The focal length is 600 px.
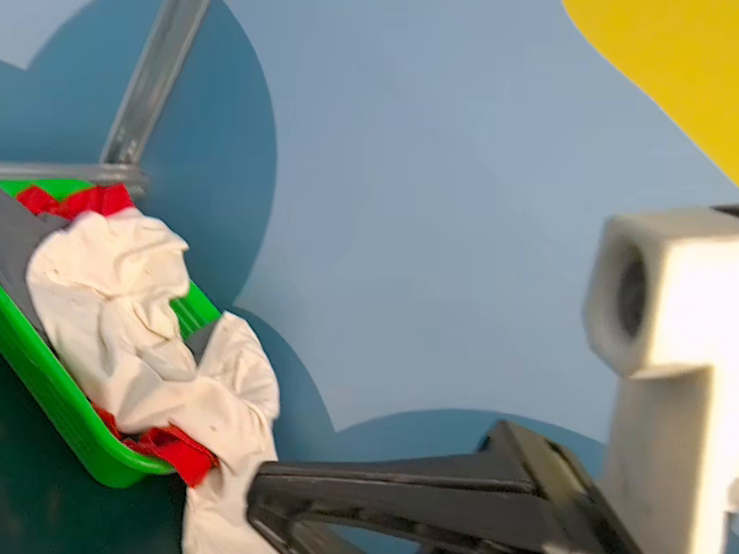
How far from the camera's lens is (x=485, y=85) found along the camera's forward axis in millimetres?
653

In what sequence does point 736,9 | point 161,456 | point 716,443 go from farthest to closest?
1. point 736,9
2. point 161,456
3. point 716,443

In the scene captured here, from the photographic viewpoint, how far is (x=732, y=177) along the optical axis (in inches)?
23.79

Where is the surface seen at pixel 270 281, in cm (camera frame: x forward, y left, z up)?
(76.0, 12.7, -0.6)

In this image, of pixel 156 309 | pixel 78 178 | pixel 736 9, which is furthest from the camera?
pixel 78 178

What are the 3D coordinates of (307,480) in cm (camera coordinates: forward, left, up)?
(17.0, 1.8, -5.5)

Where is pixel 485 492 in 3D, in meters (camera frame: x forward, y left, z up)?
(0.178, -0.032, -0.058)

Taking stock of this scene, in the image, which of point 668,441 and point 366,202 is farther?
point 366,202

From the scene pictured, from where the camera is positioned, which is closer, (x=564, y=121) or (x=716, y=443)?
(x=716, y=443)

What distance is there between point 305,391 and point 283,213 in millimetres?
206

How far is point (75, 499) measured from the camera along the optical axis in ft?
1.637

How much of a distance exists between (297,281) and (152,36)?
0.339 m

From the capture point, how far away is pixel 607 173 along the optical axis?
624mm

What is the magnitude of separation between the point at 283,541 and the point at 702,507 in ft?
0.342

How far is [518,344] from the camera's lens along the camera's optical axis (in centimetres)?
65.8

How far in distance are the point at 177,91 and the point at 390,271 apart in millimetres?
353

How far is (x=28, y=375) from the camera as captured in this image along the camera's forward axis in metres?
0.532

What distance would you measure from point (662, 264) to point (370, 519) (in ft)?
0.294

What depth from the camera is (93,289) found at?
62.5 cm

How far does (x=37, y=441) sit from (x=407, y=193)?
1.474 ft

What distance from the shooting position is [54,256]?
601 millimetres

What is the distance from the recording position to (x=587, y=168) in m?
0.629

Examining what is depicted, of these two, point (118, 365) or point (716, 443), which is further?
point (118, 365)
